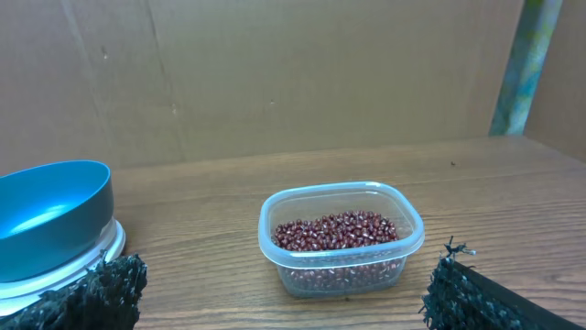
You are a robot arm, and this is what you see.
In the tool frame, the up-or-down offset from the tool line to the white scale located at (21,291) is six inches down.
Relative to the gripper, the white scale is on the left.
The arm's lateral step to align the jaws with the blue bowl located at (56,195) is twelve inches left.
